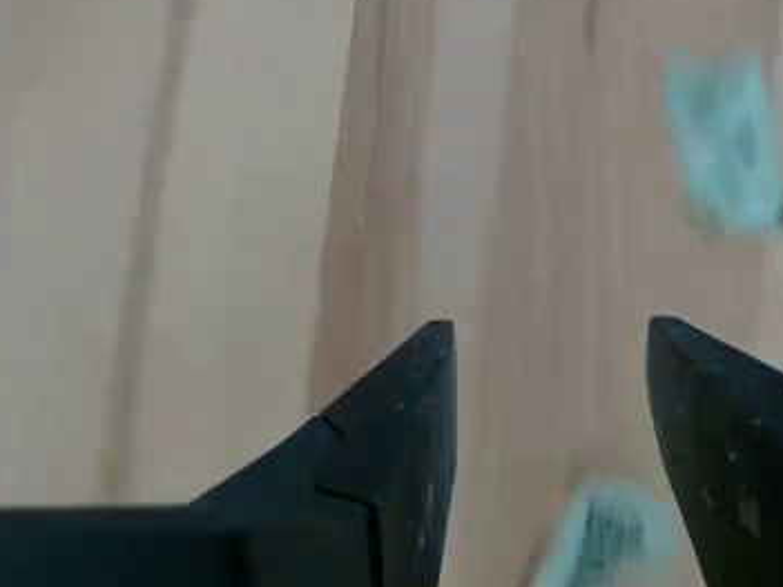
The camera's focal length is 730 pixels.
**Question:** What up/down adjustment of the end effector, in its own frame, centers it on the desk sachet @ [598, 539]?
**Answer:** 4.5 inches down

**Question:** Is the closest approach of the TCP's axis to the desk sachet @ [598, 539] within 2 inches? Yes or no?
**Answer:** No

